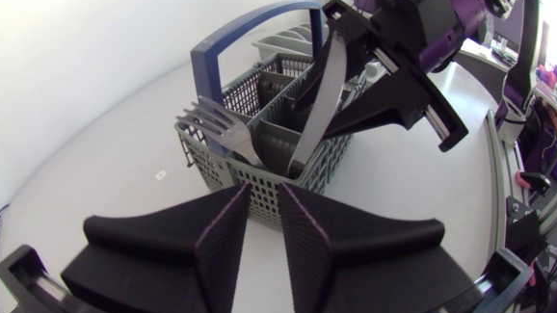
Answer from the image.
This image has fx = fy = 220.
- What's nearer the camera in this picture, the point at x=160, y=4 or the point at x=308, y=39? Tell me briefly.
- That's the point at x=160, y=4.
- Check whether the point at x=263, y=244 lies at a greater depth than the point at x=342, y=148. Reply YES or NO.
- NO.
- So how far away from us is the point at x=129, y=36 in this picture? Tell me briefly.
- Its depth is about 45 centimetres.
- Guess how far the point at x=412, y=184 is from the lens. Tell me briefly.
- 28 centimetres.
- what's the real distance the point at x=412, y=184 to the point at x=129, y=36
Tell me briefly.
- Best guess: 75 centimetres.
- Let me know the depth of the point at x=227, y=177. Tell me briefly.
- Approximately 20 centimetres.
